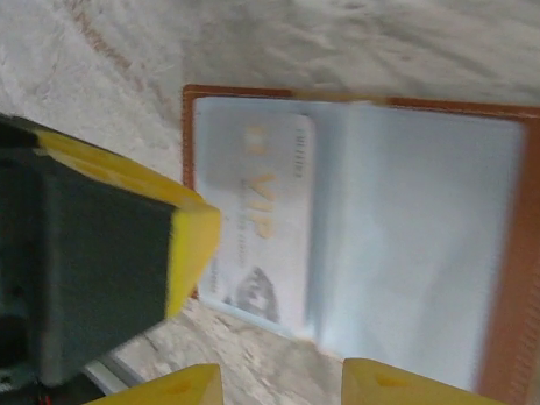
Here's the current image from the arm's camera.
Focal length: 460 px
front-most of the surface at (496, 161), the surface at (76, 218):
surface at (76, 218)
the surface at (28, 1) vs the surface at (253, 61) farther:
surface at (28, 1)
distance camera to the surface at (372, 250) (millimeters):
163
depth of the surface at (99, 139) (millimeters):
272
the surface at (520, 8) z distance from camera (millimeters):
126
